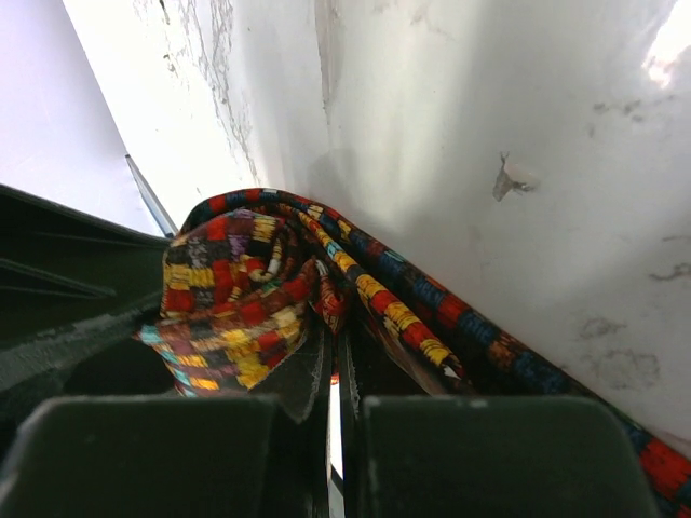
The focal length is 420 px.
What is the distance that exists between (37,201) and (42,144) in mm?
637

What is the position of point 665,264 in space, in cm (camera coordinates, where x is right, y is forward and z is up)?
(4.1, 5.4, -0.1)

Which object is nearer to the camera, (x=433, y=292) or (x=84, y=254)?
(x=433, y=292)

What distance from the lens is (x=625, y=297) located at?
0.198 feet

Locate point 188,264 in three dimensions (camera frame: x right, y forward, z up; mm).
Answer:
(-46, 124, -1)

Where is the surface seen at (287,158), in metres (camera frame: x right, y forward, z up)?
(-0.019, 0.140, 0.034)

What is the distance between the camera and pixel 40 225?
130 mm

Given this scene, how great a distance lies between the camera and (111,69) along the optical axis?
40.6 cm

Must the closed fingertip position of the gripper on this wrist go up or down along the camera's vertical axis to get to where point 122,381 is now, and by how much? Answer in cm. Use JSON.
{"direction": "down", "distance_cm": 2.2}

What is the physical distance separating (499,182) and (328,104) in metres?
0.052

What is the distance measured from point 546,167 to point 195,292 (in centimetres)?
9.6

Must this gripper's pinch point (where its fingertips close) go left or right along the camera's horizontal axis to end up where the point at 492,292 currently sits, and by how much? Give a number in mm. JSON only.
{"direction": "right", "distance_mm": 32}

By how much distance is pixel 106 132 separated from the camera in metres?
0.666

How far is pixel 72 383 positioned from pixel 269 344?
0.267ft

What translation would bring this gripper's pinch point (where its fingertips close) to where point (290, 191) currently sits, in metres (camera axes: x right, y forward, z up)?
(-0.017, 0.002, 0.045)

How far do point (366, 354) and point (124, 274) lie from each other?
0.079 meters

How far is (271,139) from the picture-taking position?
145mm

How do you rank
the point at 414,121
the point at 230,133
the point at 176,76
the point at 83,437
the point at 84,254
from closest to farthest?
the point at 83,437, the point at 414,121, the point at 84,254, the point at 230,133, the point at 176,76

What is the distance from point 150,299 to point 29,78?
0.640 metres

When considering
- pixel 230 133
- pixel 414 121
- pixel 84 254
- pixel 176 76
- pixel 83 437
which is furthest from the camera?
pixel 176 76

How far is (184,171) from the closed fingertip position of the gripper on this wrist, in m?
0.215

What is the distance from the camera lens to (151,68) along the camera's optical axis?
254mm

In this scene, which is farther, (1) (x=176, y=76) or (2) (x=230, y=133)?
(1) (x=176, y=76)

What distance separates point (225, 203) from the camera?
148 mm

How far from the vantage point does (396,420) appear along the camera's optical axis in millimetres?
33

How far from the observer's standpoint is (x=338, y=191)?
121 mm

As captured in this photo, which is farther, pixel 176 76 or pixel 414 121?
pixel 176 76
